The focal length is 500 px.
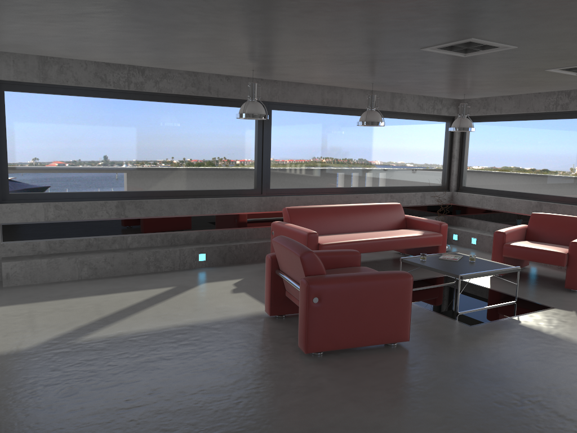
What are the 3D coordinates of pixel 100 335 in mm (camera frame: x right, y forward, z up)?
(-1716, 4564, -1088)

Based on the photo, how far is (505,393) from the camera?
12.1 feet

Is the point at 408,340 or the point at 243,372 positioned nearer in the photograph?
the point at 243,372

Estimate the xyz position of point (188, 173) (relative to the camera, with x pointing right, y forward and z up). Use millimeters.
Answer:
(-1487, 7431, 633)

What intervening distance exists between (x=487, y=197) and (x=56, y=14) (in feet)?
26.1

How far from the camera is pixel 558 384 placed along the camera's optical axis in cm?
385

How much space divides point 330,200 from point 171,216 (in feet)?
9.12

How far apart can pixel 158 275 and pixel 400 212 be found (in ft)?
13.3

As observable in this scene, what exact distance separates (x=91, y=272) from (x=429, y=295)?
431 centimetres

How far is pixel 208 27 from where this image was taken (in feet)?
12.6

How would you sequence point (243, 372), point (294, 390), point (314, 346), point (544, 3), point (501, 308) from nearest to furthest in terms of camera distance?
point (544, 3) → point (294, 390) → point (243, 372) → point (314, 346) → point (501, 308)

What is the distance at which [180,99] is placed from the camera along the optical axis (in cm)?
717

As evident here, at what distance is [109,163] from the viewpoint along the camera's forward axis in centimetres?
686

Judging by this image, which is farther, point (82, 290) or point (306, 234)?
point (306, 234)

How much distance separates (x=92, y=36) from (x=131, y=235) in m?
3.29

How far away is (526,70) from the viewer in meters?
5.38

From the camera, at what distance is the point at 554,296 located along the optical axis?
6.26m

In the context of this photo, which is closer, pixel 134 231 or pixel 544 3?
pixel 544 3

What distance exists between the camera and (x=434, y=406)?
3458mm

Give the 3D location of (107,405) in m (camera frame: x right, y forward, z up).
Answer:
(-1.21, 3.36, -1.27)

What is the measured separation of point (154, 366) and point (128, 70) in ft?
14.0

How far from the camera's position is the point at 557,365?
419 centimetres

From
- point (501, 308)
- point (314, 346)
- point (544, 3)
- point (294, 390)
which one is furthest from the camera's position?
point (501, 308)
